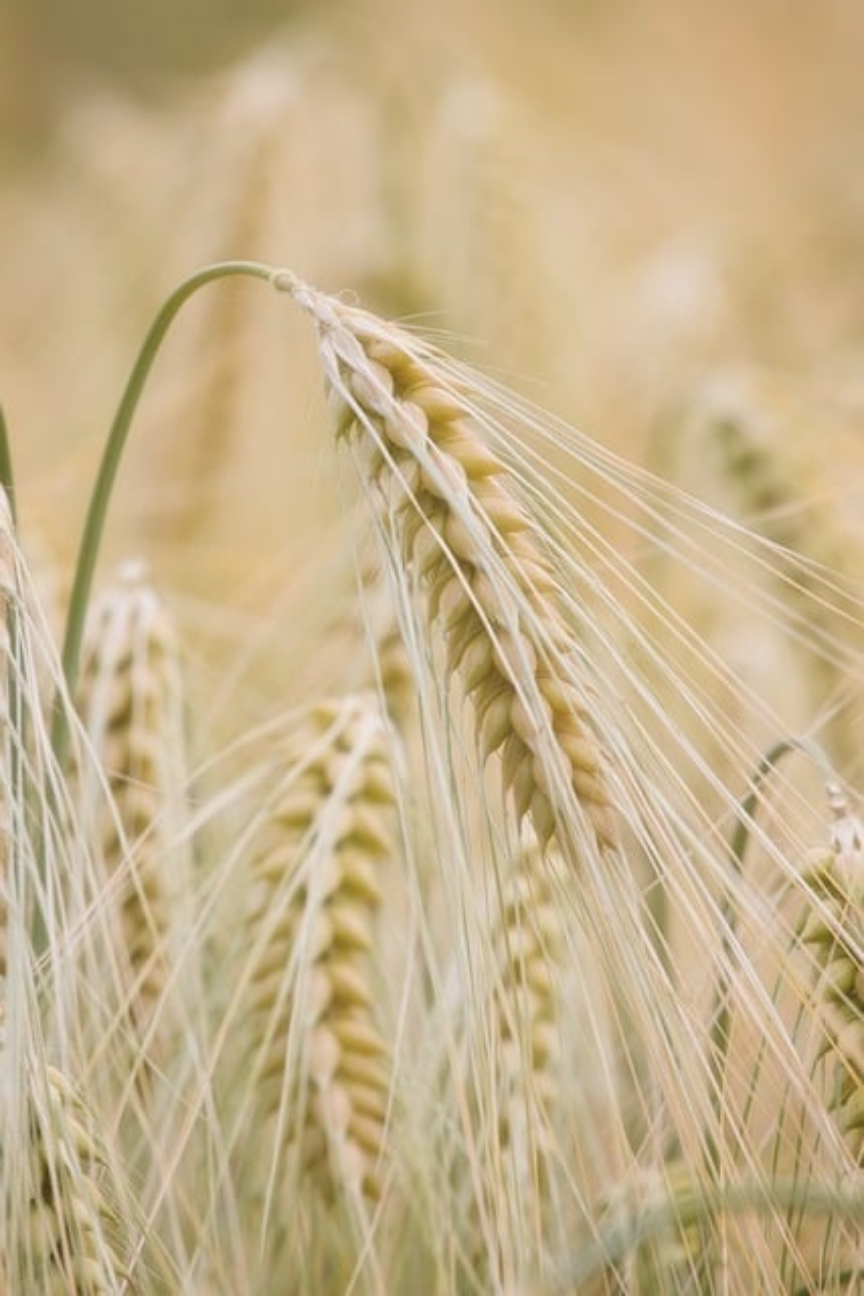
At its longest, the tan colored husk at column 468, row 563 measures roughly 8.5 centimeters.
To grasp the tan colored husk at column 468, row 563, the gripper must open about 1.6 centimeters.
